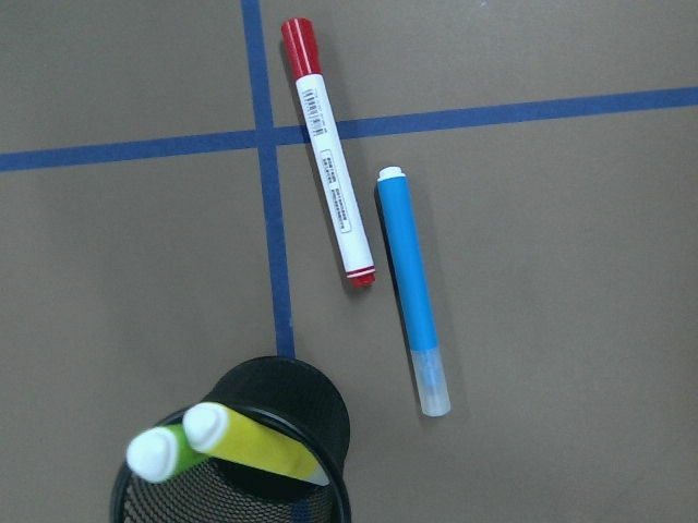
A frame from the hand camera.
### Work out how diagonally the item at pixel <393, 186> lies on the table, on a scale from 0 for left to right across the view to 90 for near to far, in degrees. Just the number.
79

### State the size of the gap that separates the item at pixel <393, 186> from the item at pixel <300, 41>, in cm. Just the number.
1.0

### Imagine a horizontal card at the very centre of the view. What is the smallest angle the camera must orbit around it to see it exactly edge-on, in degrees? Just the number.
88

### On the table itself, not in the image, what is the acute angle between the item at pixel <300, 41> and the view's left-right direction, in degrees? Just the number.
76

